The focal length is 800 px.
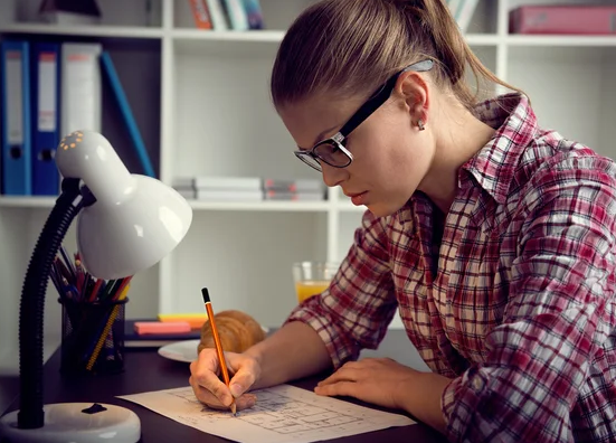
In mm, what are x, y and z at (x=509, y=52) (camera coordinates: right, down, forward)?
(627, -528, 2493)

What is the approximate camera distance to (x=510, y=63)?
264cm

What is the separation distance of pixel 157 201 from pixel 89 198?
0.06m

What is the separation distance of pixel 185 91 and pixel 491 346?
1941 millimetres

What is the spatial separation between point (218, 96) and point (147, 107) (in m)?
0.23

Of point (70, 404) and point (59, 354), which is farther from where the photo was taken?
point (59, 354)

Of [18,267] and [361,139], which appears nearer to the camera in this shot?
[361,139]

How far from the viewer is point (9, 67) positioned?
228 centimetres

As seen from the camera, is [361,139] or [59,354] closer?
[361,139]

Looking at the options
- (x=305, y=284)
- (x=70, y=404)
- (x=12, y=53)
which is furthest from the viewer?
(x=12, y=53)

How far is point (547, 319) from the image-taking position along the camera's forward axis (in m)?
0.84

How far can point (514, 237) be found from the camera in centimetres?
100

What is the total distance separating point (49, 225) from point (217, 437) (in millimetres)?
291

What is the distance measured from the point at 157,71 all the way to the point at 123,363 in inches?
61.1

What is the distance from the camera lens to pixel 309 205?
237cm

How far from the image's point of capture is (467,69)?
1.23m

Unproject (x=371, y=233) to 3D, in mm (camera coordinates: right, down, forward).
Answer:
(106, 19, 1334)

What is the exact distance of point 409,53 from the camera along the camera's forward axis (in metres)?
1.10

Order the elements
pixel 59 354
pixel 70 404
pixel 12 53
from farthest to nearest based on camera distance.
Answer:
pixel 12 53 > pixel 59 354 > pixel 70 404

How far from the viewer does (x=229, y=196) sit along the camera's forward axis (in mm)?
2387

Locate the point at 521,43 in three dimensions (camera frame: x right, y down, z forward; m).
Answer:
(0.62, -0.52, 2.32)

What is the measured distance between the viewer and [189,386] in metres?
1.13

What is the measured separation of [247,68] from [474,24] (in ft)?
2.46
